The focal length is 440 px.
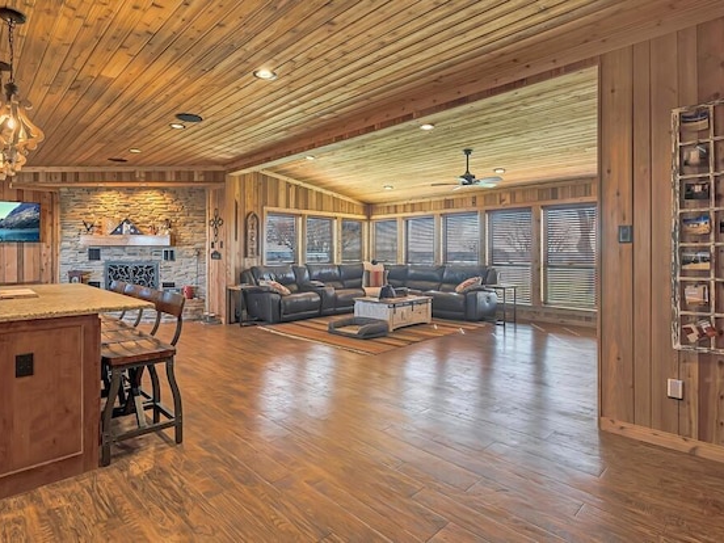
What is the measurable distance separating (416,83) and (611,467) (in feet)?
10.8

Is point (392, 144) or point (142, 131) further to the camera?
point (392, 144)

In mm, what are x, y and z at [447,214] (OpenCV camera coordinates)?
(1845, -1234, 9546)

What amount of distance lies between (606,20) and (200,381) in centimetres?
428

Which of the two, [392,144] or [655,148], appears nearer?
[655,148]

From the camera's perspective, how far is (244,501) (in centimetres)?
214

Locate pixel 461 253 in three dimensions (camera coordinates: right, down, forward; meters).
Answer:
(2.09, -0.38, 9.39)

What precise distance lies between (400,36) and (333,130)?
7.53ft

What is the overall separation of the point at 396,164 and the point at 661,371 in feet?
17.5

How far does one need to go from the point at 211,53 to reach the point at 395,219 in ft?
24.9

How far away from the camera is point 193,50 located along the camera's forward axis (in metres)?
3.17

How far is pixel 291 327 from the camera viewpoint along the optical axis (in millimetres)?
7167

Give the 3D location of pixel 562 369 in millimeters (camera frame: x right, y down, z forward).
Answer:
(2109, 1033, 4708)

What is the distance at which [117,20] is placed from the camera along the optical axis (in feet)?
8.92

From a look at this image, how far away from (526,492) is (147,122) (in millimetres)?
5044

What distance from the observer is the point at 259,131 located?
545cm

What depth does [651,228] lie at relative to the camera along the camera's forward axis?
291cm

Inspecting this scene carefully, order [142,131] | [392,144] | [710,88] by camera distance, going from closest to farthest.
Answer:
[710,88] → [142,131] → [392,144]

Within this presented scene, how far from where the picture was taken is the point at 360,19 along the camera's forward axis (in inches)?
112

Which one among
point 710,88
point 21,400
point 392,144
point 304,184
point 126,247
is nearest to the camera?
point 21,400

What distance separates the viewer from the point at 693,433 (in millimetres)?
2746

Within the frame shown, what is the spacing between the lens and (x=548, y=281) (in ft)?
26.4
